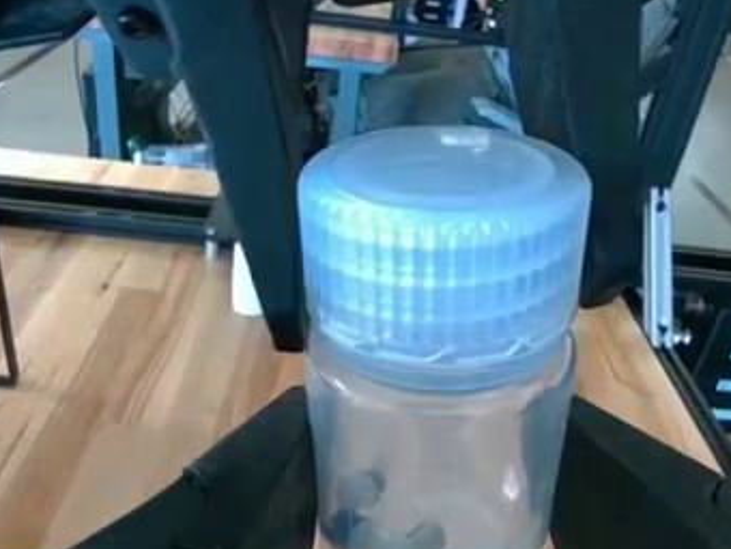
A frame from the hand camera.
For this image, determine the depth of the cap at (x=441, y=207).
7.5 cm
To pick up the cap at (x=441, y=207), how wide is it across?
3.2 cm
